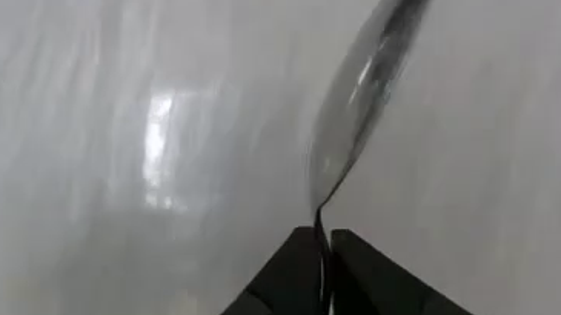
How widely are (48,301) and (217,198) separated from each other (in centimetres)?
4.6

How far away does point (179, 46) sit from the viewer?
0.392 ft

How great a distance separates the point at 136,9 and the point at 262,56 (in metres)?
0.032

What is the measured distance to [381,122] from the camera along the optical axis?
0.119m

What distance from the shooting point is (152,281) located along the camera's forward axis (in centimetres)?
11.6

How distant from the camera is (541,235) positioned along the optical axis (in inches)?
4.64

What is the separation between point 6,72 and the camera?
0.119m

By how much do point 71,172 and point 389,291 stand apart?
8.0cm

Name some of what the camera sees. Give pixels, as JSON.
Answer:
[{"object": "silver spoon", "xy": [378, 57]}]

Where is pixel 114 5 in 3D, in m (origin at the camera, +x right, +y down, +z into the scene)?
(-0.040, -0.037, 0.120)

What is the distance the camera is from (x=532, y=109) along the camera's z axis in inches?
4.71

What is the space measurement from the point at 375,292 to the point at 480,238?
0.177 ft

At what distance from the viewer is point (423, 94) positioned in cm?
11.9

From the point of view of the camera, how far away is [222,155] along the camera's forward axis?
0.386 ft

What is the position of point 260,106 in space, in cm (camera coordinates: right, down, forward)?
(-0.5, -1.2, 11.9)
